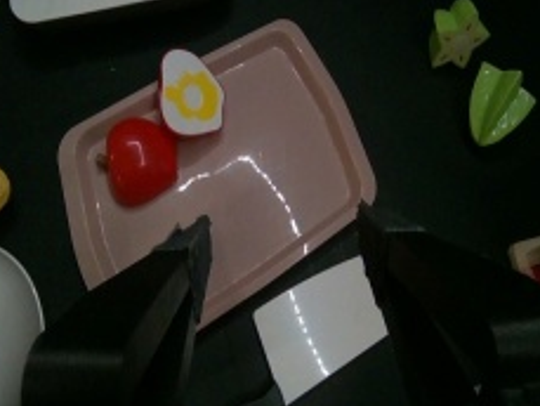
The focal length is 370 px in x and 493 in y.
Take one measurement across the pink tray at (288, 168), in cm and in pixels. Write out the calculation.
True size ≈ 23.2 cm
Opposite edges: (79, 260), (345, 109)
Size in pixels = √((345 - 79)² + (260 - 109)²) = 306 px
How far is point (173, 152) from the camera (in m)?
0.30
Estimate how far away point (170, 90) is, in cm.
29.1
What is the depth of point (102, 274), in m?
0.27
